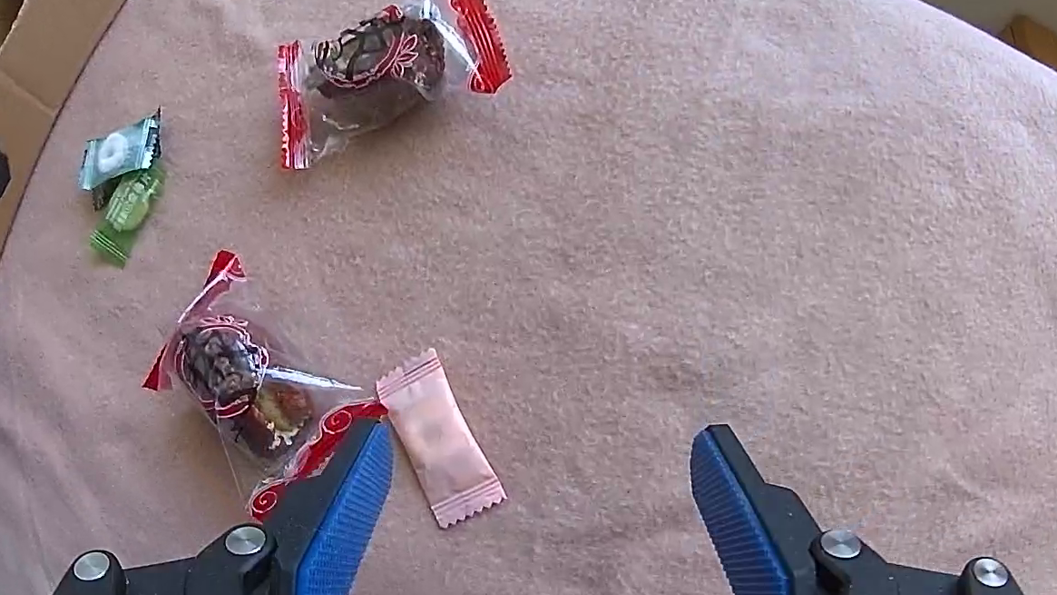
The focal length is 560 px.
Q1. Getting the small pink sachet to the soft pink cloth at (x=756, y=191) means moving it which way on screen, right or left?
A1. right

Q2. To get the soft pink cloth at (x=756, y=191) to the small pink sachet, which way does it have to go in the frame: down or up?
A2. down

